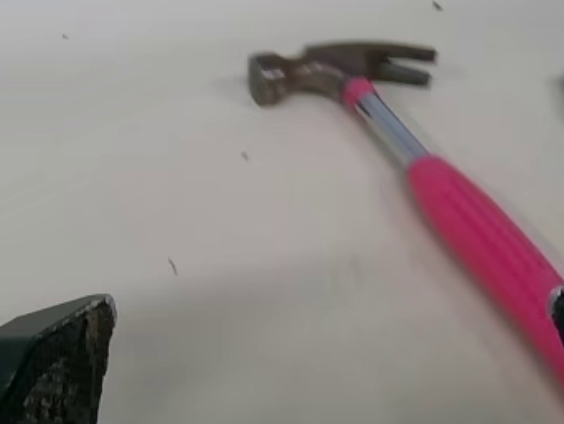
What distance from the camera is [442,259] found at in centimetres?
19.0

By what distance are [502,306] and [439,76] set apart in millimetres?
117

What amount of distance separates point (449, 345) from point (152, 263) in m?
0.083

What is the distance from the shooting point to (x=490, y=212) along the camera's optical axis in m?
0.191

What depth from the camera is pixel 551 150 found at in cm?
22.9

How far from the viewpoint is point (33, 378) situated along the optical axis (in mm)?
71

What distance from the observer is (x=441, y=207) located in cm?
19.5

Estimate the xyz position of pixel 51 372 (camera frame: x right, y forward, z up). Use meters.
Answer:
(-0.027, 0.077, -0.019)

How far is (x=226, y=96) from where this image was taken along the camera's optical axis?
24.9 cm

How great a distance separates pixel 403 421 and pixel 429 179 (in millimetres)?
81

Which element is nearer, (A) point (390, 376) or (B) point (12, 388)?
(B) point (12, 388)

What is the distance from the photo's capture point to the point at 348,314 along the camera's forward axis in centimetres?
17.3

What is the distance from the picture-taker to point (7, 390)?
2.60 inches

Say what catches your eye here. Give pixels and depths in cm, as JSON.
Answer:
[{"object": "hammer", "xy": [406, 132], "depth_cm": 22.8}]

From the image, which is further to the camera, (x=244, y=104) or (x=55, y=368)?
(x=244, y=104)

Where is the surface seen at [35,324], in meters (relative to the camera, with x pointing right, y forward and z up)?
(-0.032, 0.083, -0.014)

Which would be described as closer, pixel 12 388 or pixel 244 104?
pixel 12 388

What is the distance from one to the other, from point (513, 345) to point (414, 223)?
49mm
